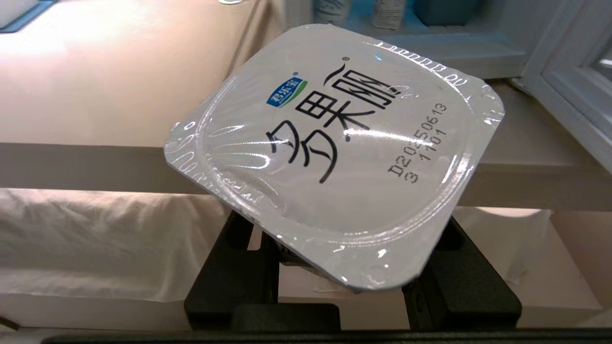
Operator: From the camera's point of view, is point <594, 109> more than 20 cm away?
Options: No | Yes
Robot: Yes
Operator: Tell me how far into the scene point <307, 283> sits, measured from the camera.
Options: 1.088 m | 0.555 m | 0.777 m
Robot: 0.777 m
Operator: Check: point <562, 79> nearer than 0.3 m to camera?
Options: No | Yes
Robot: No
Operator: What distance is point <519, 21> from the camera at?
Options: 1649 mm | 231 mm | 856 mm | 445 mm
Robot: 445 mm
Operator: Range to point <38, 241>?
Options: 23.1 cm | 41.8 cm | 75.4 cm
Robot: 75.4 cm
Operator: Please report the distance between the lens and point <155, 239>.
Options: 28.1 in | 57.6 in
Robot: 28.1 in
